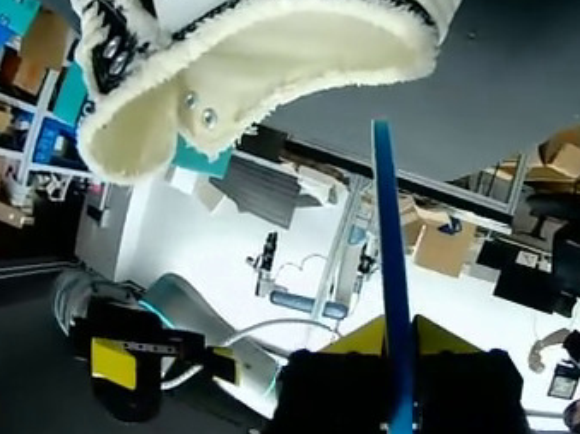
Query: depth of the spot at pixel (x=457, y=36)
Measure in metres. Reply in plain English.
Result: The photo places the spot at pixel (x=457, y=36) at a depth of 0.16 m.
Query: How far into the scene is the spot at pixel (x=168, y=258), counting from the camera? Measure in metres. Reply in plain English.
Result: From the lens, the spot at pixel (x=168, y=258) is about 4.00 m away.
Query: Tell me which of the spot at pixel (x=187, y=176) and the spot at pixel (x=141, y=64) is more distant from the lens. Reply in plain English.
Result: Measured from the camera, the farther of the spot at pixel (x=187, y=176) and the spot at pixel (x=141, y=64) is the spot at pixel (x=187, y=176).
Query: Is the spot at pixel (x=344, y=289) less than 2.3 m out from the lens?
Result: yes
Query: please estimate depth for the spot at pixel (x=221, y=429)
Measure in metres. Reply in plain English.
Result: Seen from the camera, the spot at pixel (x=221, y=429) lies at a depth of 3.30 m.
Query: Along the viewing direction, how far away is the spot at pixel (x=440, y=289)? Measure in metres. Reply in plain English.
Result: Seen from the camera, the spot at pixel (x=440, y=289) lies at a depth of 3.02 m.
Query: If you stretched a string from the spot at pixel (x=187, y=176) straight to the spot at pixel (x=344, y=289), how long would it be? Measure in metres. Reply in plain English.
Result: From the spot at pixel (x=187, y=176) to the spot at pixel (x=344, y=289) it is 2.51 m.
